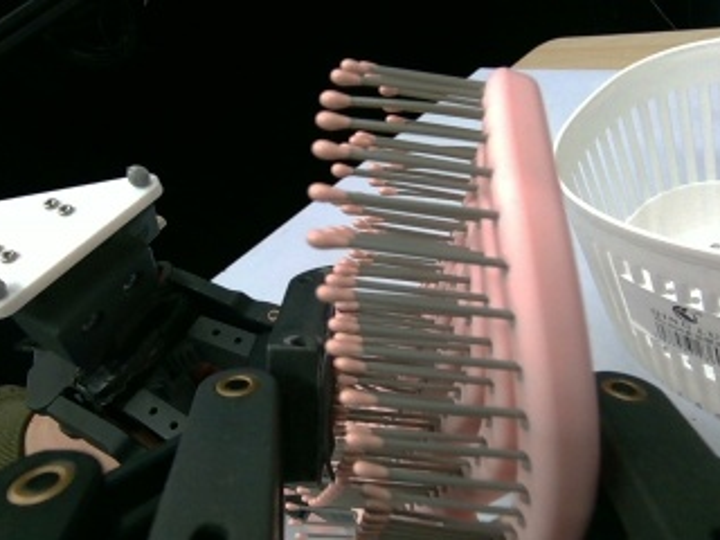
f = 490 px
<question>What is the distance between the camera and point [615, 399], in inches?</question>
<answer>The camera is 2.8 inches from point [615, 399].</answer>
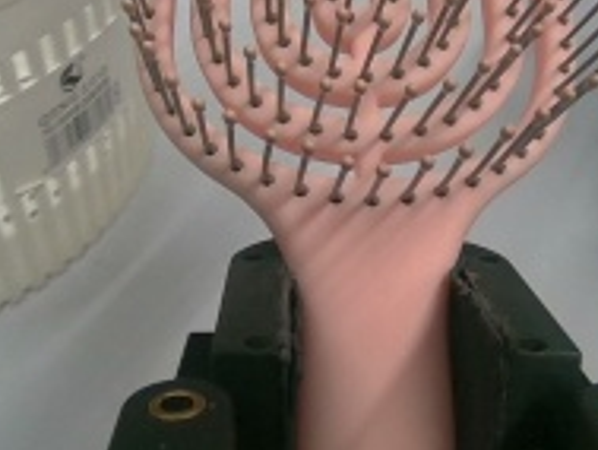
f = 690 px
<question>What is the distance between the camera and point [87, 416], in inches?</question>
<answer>The camera is 7.6 inches from point [87, 416].</answer>
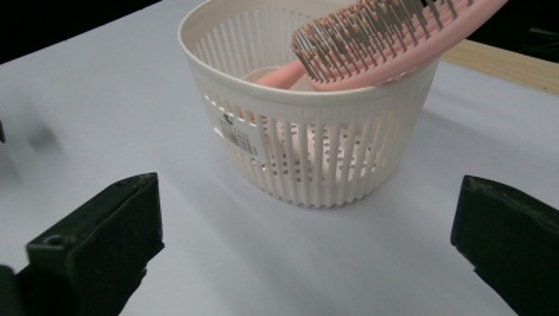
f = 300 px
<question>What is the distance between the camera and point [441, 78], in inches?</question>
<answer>The camera is 11.6 inches from point [441, 78].</answer>
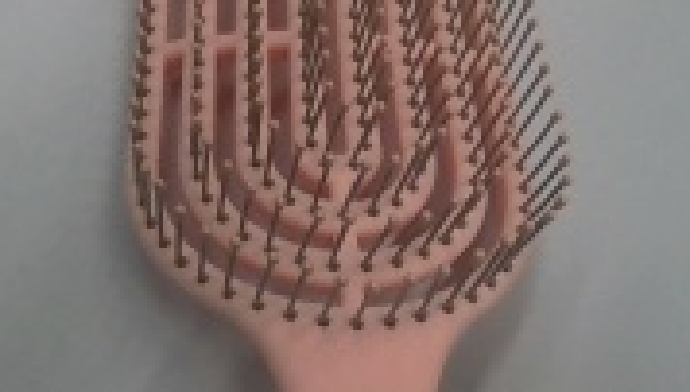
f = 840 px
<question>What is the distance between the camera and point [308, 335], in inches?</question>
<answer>The camera is 4.8 inches from point [308, 335].</answer>
